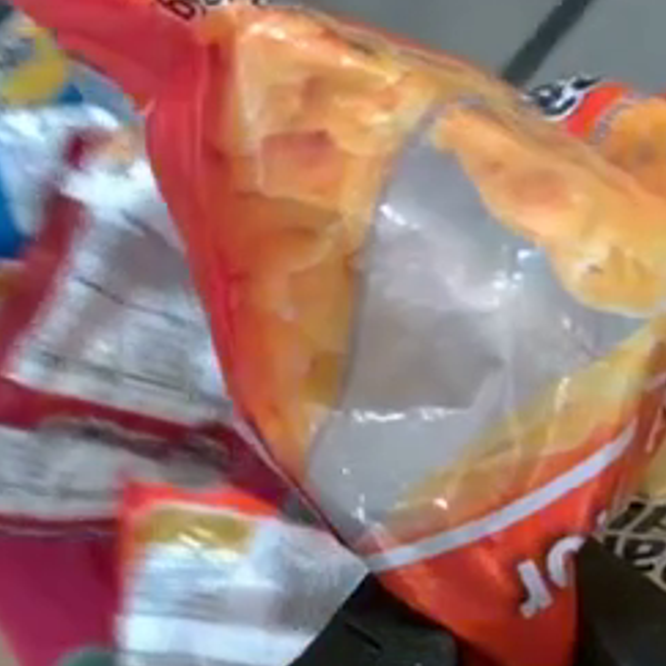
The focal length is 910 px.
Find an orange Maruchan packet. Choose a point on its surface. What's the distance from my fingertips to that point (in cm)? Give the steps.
Where the fingertips would meet: at (512, 565), depth ≈ 10.9 cm
Orange Maruchan packet: at (450, 278), depth ≈ 7.9 cm
Ahead = object depth − fingertip depth = 7.9 − 10.9 = -3.0 cm
Right of the fingertips ≈ -0.8 cm
Down from the fingertips ≈ -3.0 cm
Total distance = √(ahead² + right² + down²) = √((-3.0)² + (-0.8)² + (-3.0)²) = 4.3 cm
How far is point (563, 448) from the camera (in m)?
0.077
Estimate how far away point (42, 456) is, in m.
0.306
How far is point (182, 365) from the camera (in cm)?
27.1
